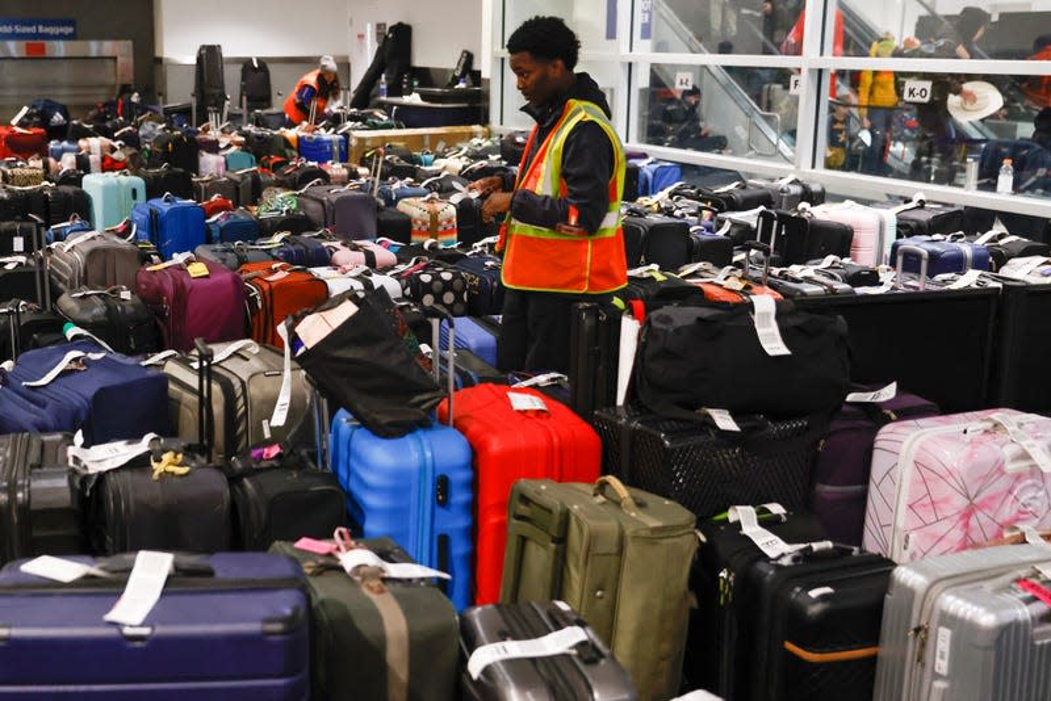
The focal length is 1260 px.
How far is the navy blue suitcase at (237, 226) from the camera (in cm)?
672.3
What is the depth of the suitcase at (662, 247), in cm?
641.4
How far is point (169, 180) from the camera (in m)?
7.99
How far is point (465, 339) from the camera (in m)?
4.61
